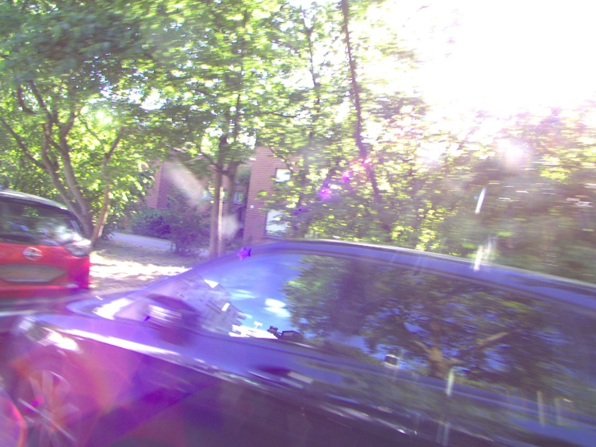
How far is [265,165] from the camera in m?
22.8

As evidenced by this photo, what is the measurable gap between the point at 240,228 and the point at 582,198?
2115 centimetres

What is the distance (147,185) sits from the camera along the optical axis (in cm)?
1535

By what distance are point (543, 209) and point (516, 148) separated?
67 cm

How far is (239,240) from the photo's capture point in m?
22.2

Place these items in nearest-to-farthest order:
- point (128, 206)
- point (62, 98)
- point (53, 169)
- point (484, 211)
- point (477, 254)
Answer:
point (477, 254), point (484, 211), point (62, 98), point (53, 169), point (128, 206)

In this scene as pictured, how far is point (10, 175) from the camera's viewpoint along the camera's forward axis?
39.8ft

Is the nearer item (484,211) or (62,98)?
(484,211)

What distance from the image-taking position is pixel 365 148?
6.97m

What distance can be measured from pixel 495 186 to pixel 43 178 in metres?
14.6

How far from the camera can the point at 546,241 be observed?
389 centimetres

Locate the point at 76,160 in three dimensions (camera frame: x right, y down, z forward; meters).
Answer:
(-7.88, -2.15, 13.18)

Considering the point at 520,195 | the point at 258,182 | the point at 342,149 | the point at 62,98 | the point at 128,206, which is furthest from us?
the point at 258,182

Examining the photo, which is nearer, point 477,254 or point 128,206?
point 477,254

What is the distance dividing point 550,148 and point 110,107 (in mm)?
5759

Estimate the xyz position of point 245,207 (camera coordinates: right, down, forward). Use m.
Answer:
(-3.38, -0.94, 24.27)

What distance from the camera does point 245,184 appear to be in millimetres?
23846

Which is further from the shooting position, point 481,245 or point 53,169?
point 53,169

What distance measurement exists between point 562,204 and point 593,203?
0.98 feet

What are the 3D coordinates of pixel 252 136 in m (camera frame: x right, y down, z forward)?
(-0.77, -1.38, 6.32)

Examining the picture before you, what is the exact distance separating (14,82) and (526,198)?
225 inches

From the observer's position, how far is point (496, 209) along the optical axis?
14.7 ft

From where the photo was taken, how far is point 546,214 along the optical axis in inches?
163
